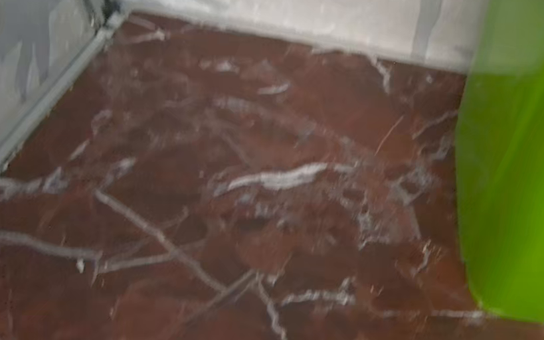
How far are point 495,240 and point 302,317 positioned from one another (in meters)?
0.15

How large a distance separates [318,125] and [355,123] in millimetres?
38

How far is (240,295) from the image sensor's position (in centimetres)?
36.4

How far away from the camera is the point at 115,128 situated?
470mm

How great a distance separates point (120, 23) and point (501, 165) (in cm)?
45.3

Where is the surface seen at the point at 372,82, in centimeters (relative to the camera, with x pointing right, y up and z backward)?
(11.3, 9.2, -49.2)

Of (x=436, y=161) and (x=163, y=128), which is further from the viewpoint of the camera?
(x=163, y=128)

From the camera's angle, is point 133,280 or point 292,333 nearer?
point 292,333

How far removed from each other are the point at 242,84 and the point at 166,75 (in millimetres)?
76

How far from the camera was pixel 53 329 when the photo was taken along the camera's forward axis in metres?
0.36

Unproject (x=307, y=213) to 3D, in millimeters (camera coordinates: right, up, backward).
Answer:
(34, -35, -400)

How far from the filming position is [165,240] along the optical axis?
0.40 m

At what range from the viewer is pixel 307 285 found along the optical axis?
362 millimetres

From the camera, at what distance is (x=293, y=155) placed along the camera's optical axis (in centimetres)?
43.9

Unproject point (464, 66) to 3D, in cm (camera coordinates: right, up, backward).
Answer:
(23.8, 12.2, -51.3)

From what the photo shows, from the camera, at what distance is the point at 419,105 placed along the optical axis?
0.47 m

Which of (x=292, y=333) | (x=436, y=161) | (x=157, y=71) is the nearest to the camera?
(x=292, y=333)

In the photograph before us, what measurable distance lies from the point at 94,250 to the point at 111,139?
10.5 centimetres

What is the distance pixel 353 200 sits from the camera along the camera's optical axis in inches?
15.87

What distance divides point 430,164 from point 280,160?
0.14 meters

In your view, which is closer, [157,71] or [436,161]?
[436,161]

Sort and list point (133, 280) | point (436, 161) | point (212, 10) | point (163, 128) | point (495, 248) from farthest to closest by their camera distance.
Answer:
point (212, 10), point (163, 128), point (436, 161), point (133, 280), point (495, 248)

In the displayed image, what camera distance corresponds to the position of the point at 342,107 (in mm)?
472
